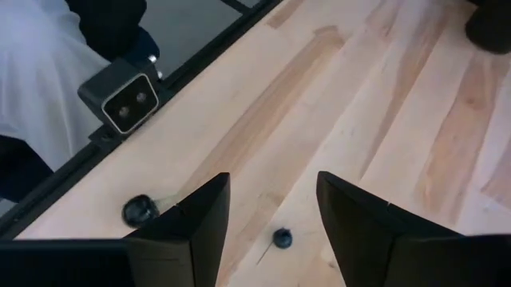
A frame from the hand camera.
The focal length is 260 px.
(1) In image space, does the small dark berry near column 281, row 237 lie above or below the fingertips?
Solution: below
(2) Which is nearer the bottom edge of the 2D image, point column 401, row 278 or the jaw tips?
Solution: point column 401, row 278
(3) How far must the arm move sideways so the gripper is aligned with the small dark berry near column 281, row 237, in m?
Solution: 0.010 metres to the right
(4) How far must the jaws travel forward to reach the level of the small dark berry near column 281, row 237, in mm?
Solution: 64 millimetres
